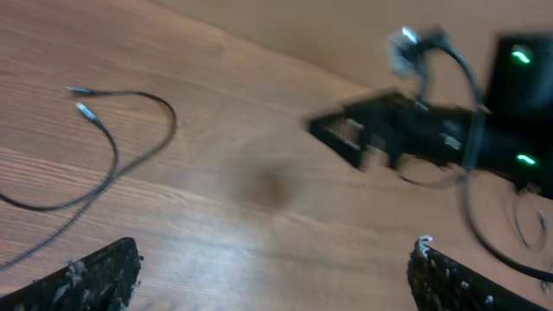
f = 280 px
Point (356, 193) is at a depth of 58.2 cm.
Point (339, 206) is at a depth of 55.4 cm.
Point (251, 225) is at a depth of 47.5 cm.
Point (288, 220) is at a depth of 50.3 cm.
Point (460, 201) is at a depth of 68.8 cm.
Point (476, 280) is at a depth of 6.8 cm.
